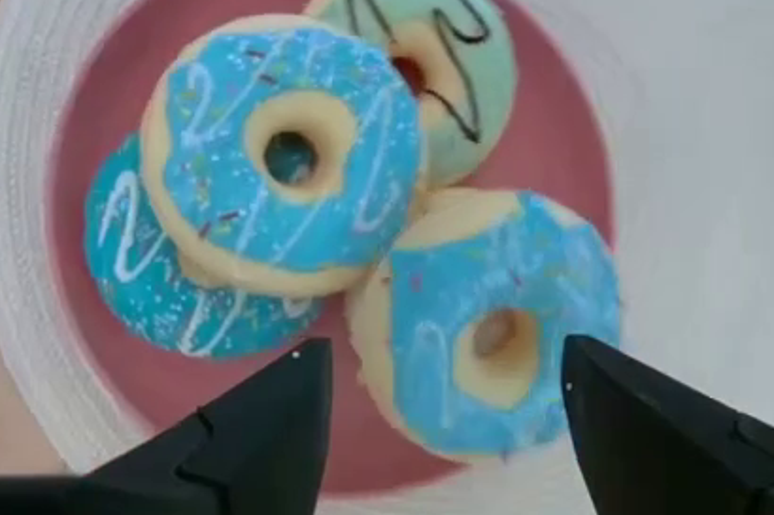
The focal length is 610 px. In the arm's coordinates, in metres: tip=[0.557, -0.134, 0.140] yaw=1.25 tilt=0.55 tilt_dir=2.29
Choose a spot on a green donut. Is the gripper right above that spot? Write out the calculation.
Green donut: pixel (431, 51)
Going straight down, the gripper lands at: (374, 356)
Gap right in the image ≈ 0.028 m
Gap up in the image ≈ 0.103 m
Image right, in the arm's axes = (cos(yaw), sin(yaw)) = (cos(1.25), sin(1.25)) = (0.315, 0.949)
Image up, in the arm's axes = (-sin(yaw), cos(yaw)) = (-0.949, 0.315)
Move = gap right × image right + gap up × image up = 0.028 × (0.315, 0.949) + 0.103 × (-0.949, 0.315) = (-0.089, 0.059) m
Goal = tip + move = (0.557, -0.134) + (-0.089, 0.059) = (0.468, -0.075) m
Distance to move = √((-0.089)² + 0.059²) = 0.107 m
Lined up (within 0.02 m)? 0.107 ≥ 0.02, so no
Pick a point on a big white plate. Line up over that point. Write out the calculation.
Big white plate: pixel (695, 142)
Going straight down, the gripper lands at: (374, 356)
Gap right in the image ≈ 0.169 m
Gap up in the image ≈ 0.093 m
Image right, in the arm's axes = (cos(yaw), sin(yaw)) = (cos(1.25), sin(1.25)) = (0.315, 0.949)
Image up, in the arm's axes = (-sin(yaw), cos(yaw)) = (-0.949, 0.315)
Move = gap right × image right + gap up × image up = 0.169 × (0.315, 0.949) + 0.093 × (-0.949, 0.315) = (-0.035, 0.190) m
Goal = tip + move = (0.557, -0.134) + (-0.035, 0.190) = (0.522, 0.056) m
Distance to move = √((-0.035)² + 0.190²) = 0.193 m
Lined up already (within 0.02 m)? 0.193 ≥ 0.02, so no
